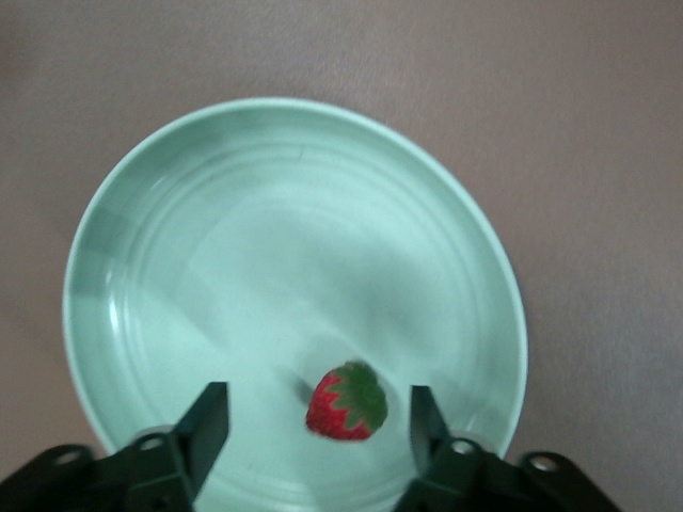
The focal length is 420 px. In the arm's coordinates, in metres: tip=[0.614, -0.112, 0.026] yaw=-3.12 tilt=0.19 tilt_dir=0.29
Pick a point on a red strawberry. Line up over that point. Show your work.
Red strawberry: pixel (347, 408)
Going straight down, the gripper lands at: (321, 410)
Gap right in the picture ≈ 0.010 m
Gap up in the picture ≈ 0.002 m
Picture right, in the arm's axes = (cos(yaw), sin(yaw)) = (cos(-3.12), sin(-3.12)) = (-1.000, -0.022)
Picture up, in the arm's axes = (-sin(yaw), cos(yaw)) = (0.022, -1.000)
Move = gap right * picture right + gap up * picture up = 0.010 * (-1.000, -0.022) + 0.002 * (0.022, -1.000) = (-0.010, -0.002) m
New position = tip + move = (0.614, -0.112) + (-0.010, -0.002) = (0.604, -0.114) m
Length of the move = sqrt((-0.010)^2 + (-0.002)^2) = 0.010 m
Lined up before the move (within 0.02 m)? 0.010 < 0.02, so yes
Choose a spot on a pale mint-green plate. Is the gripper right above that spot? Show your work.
Pale mint-green plate: pixel (275, 240)
Going straight down, the gripper lands at: (321, 410)
Gap right in the picture ≈ -0.024 m
Gap up in the picture ≈ 0.069 m
Picture right, in the arm's axes = (cos(yaw), sin(yaw)) = (cos(-3.12), sin(-3.12)) = (-1.000, -0.022)
Picture up, in the arm's axes = (-sin(yaw), cos(yaw)) = (0.022, -1.000)
Move = gap right * picture right + gap up * picture up = -0.024 * (-1.000, -0.022) + 0.069 * (0.022, -1.000) = (0.026, -0.068) m
New position = tip + move = (0.614, -0.112) + (0.026, -0.068) = (0.640, -0.180) m
Length of the move = sqrt(0.026^2 + (-0.068)^2) = 0.073 m
Lined up (within 0.02 m)? 0.073 >= 0.02, so no
